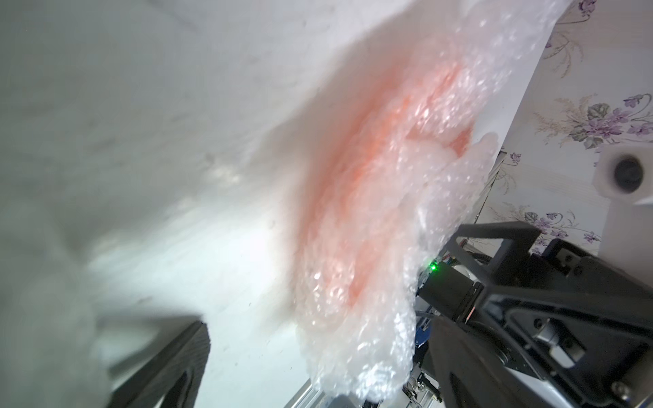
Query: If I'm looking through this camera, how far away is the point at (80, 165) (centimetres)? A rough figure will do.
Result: 5 cm
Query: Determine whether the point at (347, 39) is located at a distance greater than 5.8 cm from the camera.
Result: Yes
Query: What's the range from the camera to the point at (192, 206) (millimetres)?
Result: 70 mm
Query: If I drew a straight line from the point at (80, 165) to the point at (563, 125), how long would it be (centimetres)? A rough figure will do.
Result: 61 cm
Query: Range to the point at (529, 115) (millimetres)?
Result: 430 mm
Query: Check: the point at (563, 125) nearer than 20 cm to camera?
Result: No
